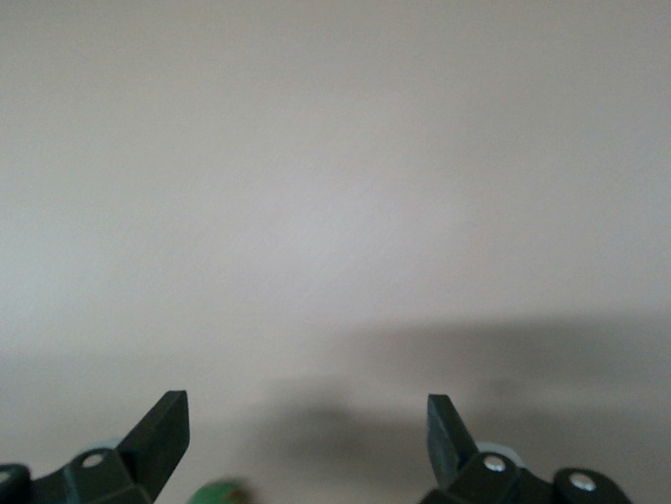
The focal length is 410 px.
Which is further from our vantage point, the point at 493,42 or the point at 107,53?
the point at 107,53

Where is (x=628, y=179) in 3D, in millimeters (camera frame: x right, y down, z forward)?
(142, -37, 197)

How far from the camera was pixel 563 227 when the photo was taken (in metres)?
0.202

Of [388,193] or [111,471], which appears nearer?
[111,471]

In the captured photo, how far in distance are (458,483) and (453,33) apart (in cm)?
21.7

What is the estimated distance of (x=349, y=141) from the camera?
229mm

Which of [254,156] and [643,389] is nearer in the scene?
[643,389]

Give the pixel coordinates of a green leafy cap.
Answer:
(221, 491)

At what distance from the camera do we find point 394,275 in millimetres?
220

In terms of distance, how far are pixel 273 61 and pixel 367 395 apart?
200mm

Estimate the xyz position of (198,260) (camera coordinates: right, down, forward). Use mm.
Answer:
(-84, 4, 244)

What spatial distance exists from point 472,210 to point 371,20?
0.123 m

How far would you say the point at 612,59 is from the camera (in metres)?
0.202

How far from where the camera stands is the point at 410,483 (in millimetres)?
212

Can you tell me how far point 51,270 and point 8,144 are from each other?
96 mm

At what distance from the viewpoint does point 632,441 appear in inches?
7.41

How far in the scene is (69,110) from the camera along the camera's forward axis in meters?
0.270

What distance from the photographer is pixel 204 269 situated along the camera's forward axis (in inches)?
9.58
